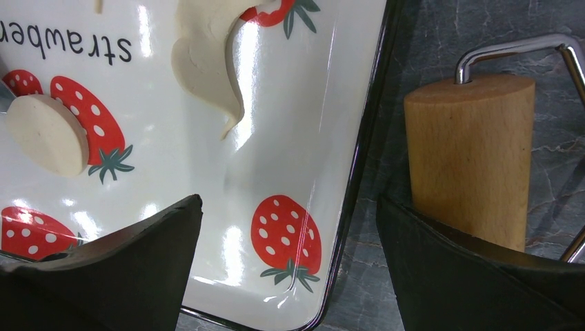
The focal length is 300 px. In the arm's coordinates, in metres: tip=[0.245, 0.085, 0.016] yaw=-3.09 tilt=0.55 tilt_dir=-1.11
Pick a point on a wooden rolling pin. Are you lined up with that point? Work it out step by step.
Wooden rolling pin: at (470, 116)
Spot straight below the gripper: (293, 192)
Offset right in the image ≈ 0.065 m
Offset up in the image ≈ 0.052 m
Image right, in the arm's axes = (cos(yaw), sin(yaw)) = (cos(-3.09), sin(-3.09)) = (-0.999, -0.052)
Image up, in the arm's axes = (-sin(yaw), cos(yaw)) = (0.052, -0.999)
Move = offset right × image right + offset up × image up = 0.065 × (-0.999, -0.052) + 0.052 × (0.052, -0.999) = (-0.062, -0.055) m
Goal = tip + move = (0.245, 0.085) + (-0.062, -0.055) = (0.183, 0.030) m
Length of the move = √((-0.062)² + (-0.055)²) = 0.083 m
Lined up (within 0.02 m)? 0.083 ≥ 0.02, so no
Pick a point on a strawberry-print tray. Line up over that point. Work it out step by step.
Strawberry-print tray: at (273, 177)
Spot straight below the gripper: (293, 192)
Offset right in the image ≈ -0.011 m
Offset up in the image ≈ 0.008 m
Image right, in the arm's axes = (cos(yaw), sin(yaw)) = (cos(-3.09), sin(-3.09)) = (-0.999, -0.052)
Image up, in the arm's axes = (-sin(yaw), cos(yaw)) = (0.052, -0.999)
Move = offset right × image right + offset up × image up = -0.011 × (-0.999, -0.052) + 0.008 × (0.052, -0.999) = (0.011, -0.007) m
Goal = tip + move = (0.245, 0.085) + (0.011, -0.007) = (0.256, 0.078) m
Length of the move = √(0.011² + (-0.007)²) = 0.013 m
Lined up before moving (within 0.02 m)? 0.013 < 0.02, so yes
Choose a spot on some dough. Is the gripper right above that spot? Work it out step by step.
Dough: at (43, 127)
Spot straight below the gripper: (293, 192)
Offset right in the image ≈ -0.154 m
Offset up in the image ≈ 0.027 m
Image right, in the arm's axes = (cos(yaw), sin(yaw)) = (cos(-3.09), sin(-3.09)) = (-0.999, -0.052)
Image up, in the arm's axes = (-sin(yaw), cos(yaw)) = (0.052, -0.999)
Move = offset right × image right + offset up × image up = -0.154 × (-0.999, -0.052) + 0.027 × (0.052, -0.999) = (0.155, -0.019) m
Goal = tip + move = (0.245, 0.085) + (0.155, -0.019) = (0.400, 0.066) m
Length of the move = √(0.155² + (-0.019)²) = 0.156 m
Lined up (within 0.02 m)? 0.156 ≥ 0.02, so no
